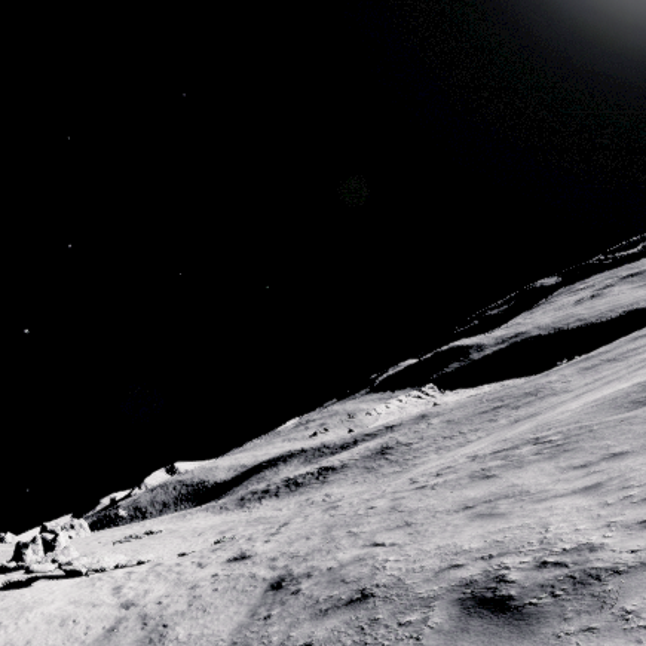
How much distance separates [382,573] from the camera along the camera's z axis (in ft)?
23.4

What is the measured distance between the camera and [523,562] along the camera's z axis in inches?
214

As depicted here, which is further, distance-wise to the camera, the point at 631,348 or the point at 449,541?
the point at 631,348

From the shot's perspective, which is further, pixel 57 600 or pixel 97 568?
pixel 97 568

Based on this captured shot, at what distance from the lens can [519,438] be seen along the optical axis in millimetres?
18291

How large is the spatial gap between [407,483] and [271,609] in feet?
33.9

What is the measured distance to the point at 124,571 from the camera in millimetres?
16636

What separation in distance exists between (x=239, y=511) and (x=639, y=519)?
2564 inches

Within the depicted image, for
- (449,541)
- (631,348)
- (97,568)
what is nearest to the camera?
(449,541)

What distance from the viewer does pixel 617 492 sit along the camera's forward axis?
695 centimetres

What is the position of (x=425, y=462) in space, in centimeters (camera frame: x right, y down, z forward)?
(842, 1202, 4424)

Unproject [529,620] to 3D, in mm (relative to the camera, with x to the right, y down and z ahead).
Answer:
(1580, 2340, 4252)

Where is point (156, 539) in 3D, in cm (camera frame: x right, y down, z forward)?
(-1748, 2217, 4895)

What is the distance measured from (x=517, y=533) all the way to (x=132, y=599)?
10.3 meters

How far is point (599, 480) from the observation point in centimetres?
815

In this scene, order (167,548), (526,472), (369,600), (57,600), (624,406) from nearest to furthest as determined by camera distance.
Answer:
(369,600), (526,472), (57,600), (624,406), (167,548)

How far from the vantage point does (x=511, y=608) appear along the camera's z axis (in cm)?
456

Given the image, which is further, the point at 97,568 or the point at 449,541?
the point at 97,568

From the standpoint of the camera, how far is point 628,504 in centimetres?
618

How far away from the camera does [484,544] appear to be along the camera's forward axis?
22.1 ft

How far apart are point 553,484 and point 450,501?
243cm

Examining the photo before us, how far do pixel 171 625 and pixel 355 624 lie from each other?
17.5ft

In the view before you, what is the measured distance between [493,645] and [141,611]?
9.74 m
